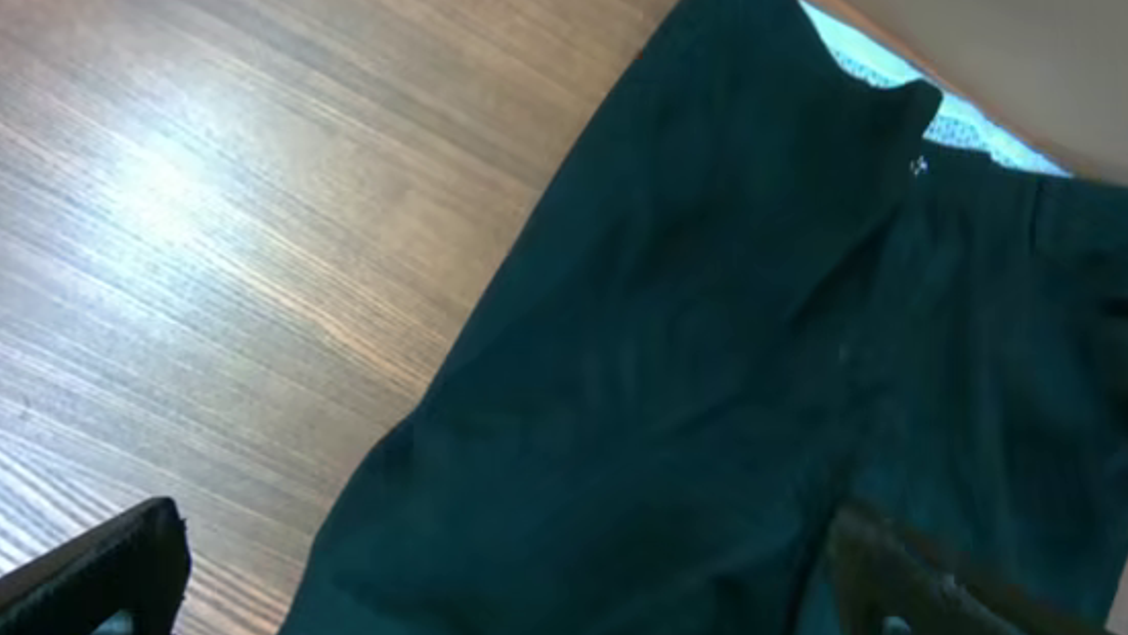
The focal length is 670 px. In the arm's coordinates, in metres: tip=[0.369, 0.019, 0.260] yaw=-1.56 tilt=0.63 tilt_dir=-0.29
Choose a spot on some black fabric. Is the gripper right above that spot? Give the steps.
Black fabric: pixel (791, 328)
Going straight down, the gripper lands at: (403, 431)
Offset right in the picture: about 0.236 m
Offset up in the picture: about 0.062 m
Picture right, in the arm's axes = (cos(yaw), sin(yaw)) = (cos(-1.56), sin(-1.56)) = (0.011, -1.000)
Picture up, in the arm's axes = (-sin(yaw), cos(yaw)) = (1.000, 0.011)
Move = offset right * picture right + offset up * picture up = 0.236 * (0.011, -1.000) + 0.062 * (1.000, 0.011) = (0.065, -0.235) m
New position = tip + move = (0.369, 0.019) + (0.065, -0.235) = (0.434, -0.216) m
Length of the move = sqrt(0.065^2 + (-0.235)^2) = 0.244 m
Lined up (within 0.02 m)? 0.244 >= 0.02, so no
